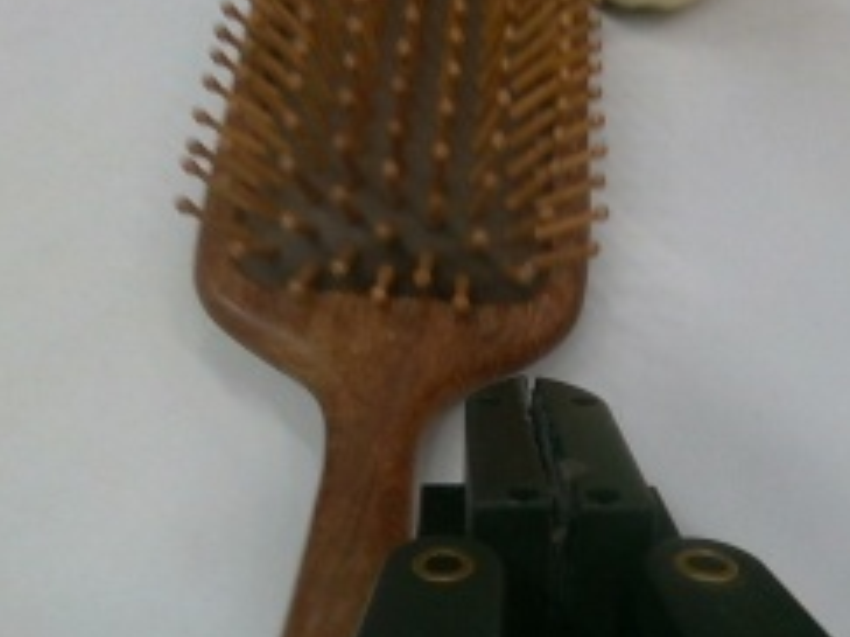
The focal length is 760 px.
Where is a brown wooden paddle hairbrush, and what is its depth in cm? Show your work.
Position in the image: (397, 250)
Edge pixels: (229, 332), (568, 332)
Size in pixels = 568 - 229 = 339 px
Physical size ~ 6.7 cm
Distance from the camera = focal length * physical size / size in pixels = 760 * 6.7 / 339 = 15.0 cm
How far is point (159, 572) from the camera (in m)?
0.14
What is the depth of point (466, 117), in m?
0.16
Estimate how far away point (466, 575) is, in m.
0.07
